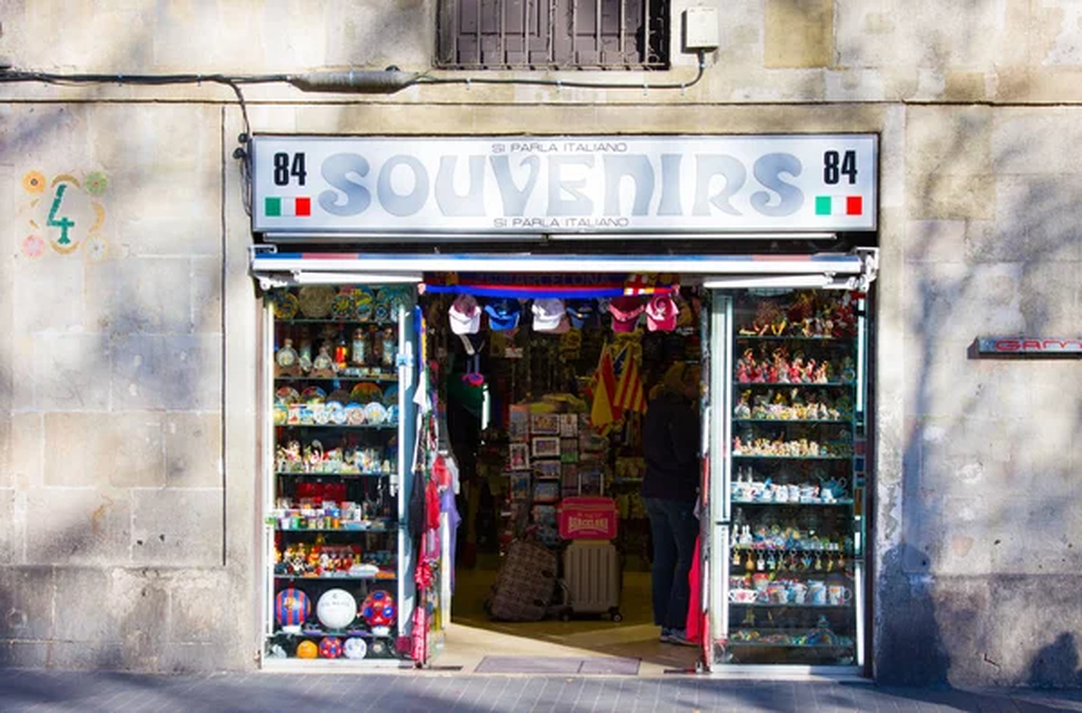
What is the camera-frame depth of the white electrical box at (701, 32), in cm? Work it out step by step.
Edge pixels: (700, 6), (700, 52)
Actual span parallel to the image plane ≈ 28.9 cm
Apparent span = 52 - 6 = 46 px
Focal length ≈ 1440 px
Distance = focal length * actual span / apparent span = 1440 * 28.9 / 46 = 904.7 cm
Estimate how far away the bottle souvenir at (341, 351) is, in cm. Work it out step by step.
Edge pixels: (341, 332), (341, 371)
Actual span parallel to the image plane ≈ 26.6 cm
Apparent span = 371 - 332 = 39 px
Distance = focal length * actual span / apparent span = 1440 * 26.6 / 39 = 982.2 cm
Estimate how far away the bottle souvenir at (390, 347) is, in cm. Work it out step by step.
Edge pixels: (389, 327), (388, 367)
Actual span parallel to the image plane ≈ 26.5 cm
Apparent span = sqrt((389 - 388)^2 + (367 - 327)^2) = 40 px
Distance = focal length * actual span / apparent span = 1440 * 26.5 / 40 = 954.0 cm
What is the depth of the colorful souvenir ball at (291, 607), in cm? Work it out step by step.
Edge pixels: (293, 587), (293, 626)
Actual span parallel to the image plane ≈ 26.0 cm
Apparent span = 626 - 587 = 39 px
Distance = focal length * actual span / apparent span = 1440 * 26.0 / 39 = 960.0 cm
